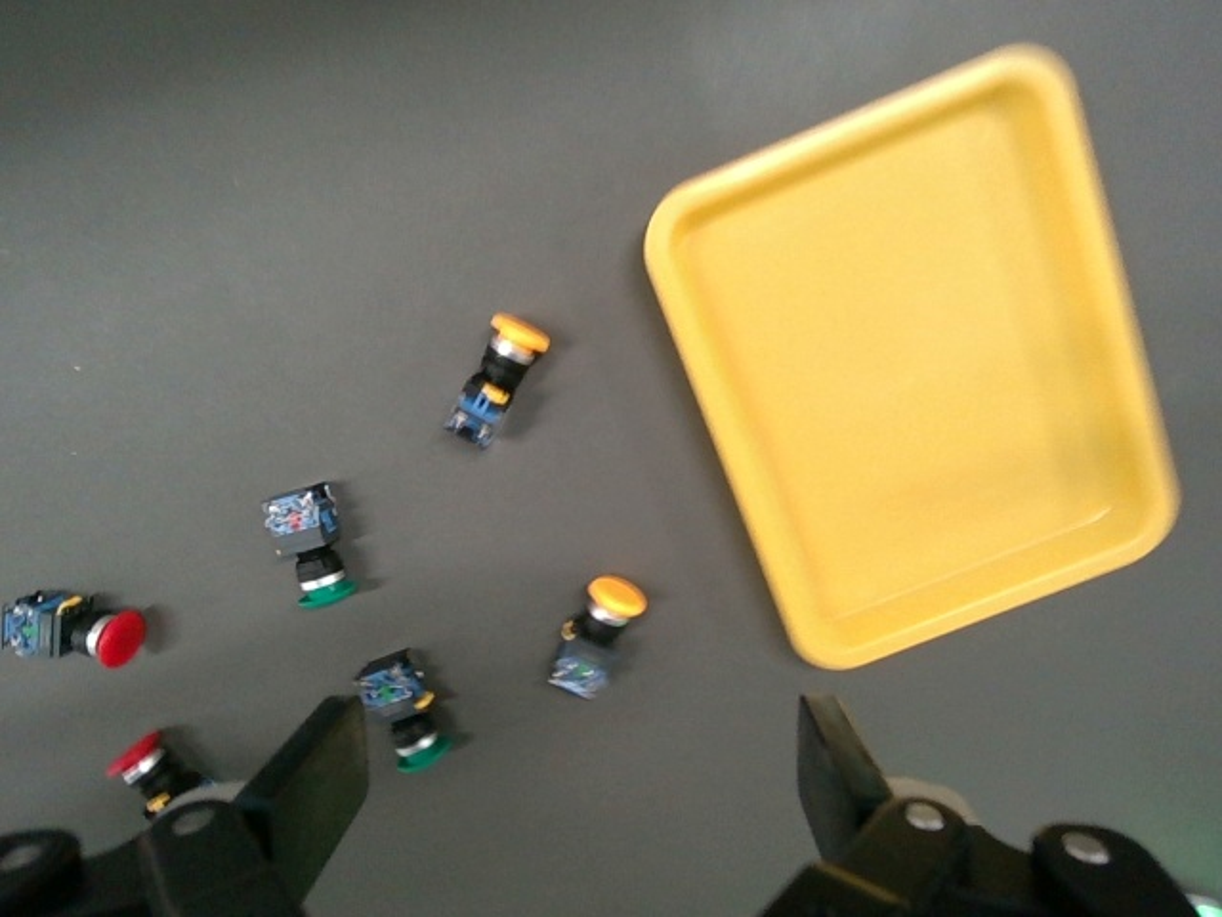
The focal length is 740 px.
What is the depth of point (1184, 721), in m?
0.548
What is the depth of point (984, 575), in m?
0.512
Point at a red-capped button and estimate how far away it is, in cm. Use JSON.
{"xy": [121, 639], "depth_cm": 50.2}
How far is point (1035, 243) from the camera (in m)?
0.471
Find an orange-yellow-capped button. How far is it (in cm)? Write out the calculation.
Location: (613, 593)
Edge pixels: (592, 583), (645, 609)
Apparent size = sqrt((645 - 592)**2 + (609 - 583)**2) = 59 px
Real size ~ 4.0 cm
Distance from the camera = focal length * real size / apparent size = 740 * 4.0 / 59 = 50.2 cm
